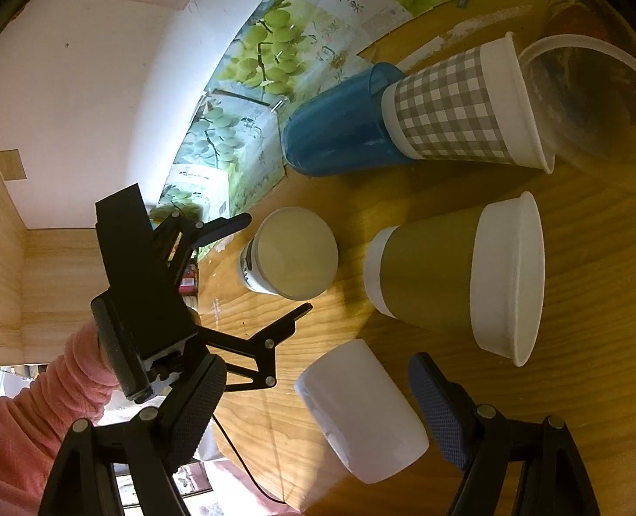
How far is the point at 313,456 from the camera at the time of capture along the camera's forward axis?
0.24 meters

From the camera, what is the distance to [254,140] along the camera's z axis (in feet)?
1.17

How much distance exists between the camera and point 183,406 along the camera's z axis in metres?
0.07

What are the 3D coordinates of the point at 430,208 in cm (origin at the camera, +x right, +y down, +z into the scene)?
(7.4, -3.4, 16.5)

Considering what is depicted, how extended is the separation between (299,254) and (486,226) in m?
0.14

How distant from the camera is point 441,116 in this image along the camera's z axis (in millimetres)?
104

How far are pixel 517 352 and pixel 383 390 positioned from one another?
3.61 inches

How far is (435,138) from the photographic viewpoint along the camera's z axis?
0.383 ft

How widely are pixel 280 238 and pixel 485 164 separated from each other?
0.15 meters

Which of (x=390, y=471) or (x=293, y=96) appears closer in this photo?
(x=390, y=471)

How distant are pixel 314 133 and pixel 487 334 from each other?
0.521 feet

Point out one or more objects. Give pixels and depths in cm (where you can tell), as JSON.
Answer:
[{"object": "plain frosted white cup", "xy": [360, 413], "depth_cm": 13.7}, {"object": "clear lid", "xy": [595, 98]}]

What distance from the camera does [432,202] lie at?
164 mm

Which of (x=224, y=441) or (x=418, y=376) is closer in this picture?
(x=418, y=376)

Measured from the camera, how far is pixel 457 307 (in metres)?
0.09

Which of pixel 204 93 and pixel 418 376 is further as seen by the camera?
pixel 204 93

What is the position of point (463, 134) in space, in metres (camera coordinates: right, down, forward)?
(0.065, -0.058, 0.101)

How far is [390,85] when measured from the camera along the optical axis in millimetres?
129
